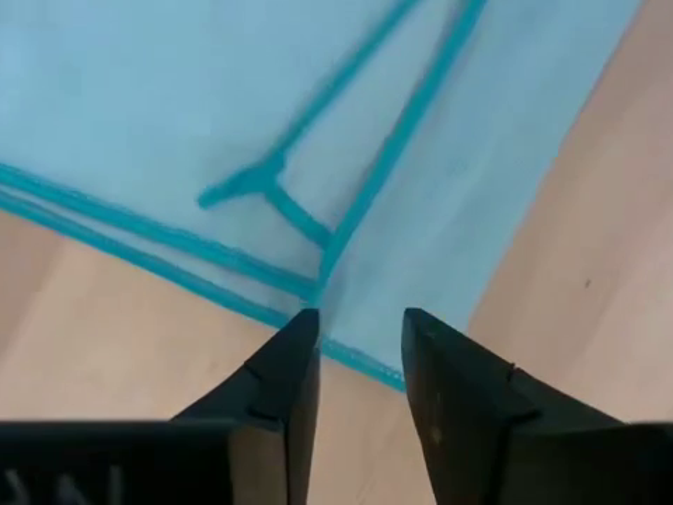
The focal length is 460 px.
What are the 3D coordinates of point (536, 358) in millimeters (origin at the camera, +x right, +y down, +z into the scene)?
(75, 40, 174)

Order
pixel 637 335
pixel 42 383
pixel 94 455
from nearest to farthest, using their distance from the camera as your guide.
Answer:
pixel 94 455 → pixel 42 383 → pixel 637 335

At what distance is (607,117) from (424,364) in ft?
0.457

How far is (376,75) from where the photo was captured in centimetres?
16.2

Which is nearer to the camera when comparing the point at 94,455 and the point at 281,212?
the point at 94,455

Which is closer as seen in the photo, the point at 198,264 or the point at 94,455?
the point at 94,455

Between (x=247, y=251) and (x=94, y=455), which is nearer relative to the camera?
(x=94, y=455)

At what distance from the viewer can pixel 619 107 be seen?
0.565ft

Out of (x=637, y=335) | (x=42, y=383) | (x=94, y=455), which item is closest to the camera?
(x=94, y=455)

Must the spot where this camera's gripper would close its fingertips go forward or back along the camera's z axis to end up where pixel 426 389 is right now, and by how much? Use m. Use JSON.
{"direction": "back", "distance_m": 0.024}

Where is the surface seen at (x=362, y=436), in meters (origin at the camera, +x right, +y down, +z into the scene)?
(0.009, 0.069, 0.169)

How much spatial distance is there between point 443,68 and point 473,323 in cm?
9.3

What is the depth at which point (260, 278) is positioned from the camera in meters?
0.161

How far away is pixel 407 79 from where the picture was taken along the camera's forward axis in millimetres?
163

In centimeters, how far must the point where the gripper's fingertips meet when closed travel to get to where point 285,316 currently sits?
5.8

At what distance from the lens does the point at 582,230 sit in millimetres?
173

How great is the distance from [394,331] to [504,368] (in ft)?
0.304

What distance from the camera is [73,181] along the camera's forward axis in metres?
0.152

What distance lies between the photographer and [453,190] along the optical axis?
167 mm

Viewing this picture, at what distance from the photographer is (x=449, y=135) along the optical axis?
0.544ft

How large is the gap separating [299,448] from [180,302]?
98 mm

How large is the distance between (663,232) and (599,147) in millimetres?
41

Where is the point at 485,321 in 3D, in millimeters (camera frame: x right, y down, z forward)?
(55, 26, 171)

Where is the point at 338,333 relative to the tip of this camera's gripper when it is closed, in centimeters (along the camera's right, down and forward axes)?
(-0.4, 0.9, 5.6)

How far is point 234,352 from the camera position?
162mm

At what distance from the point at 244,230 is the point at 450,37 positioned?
0.101 m

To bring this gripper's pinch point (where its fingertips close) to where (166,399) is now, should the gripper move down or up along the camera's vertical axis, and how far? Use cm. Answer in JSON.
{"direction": "down", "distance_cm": 3.3}
